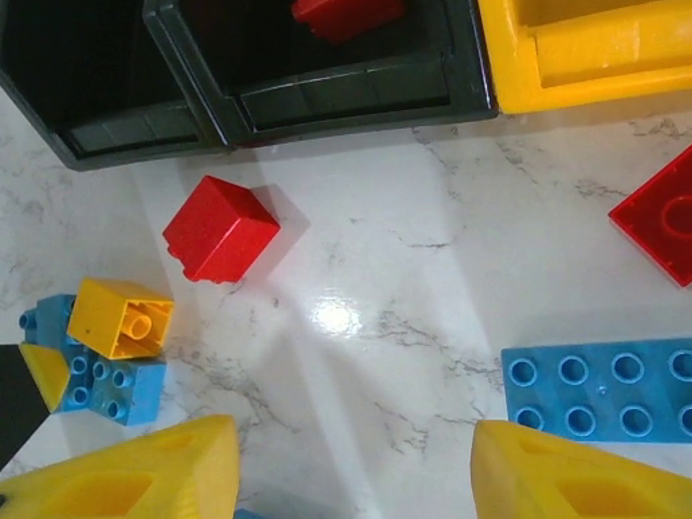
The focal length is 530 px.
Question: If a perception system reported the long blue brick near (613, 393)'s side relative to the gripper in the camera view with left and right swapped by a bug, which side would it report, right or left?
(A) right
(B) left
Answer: (B)

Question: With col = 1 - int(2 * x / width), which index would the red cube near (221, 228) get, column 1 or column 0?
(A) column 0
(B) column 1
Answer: (B)

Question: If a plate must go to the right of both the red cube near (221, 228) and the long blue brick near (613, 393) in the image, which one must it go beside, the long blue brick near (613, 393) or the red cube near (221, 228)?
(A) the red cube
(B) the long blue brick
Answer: (B)

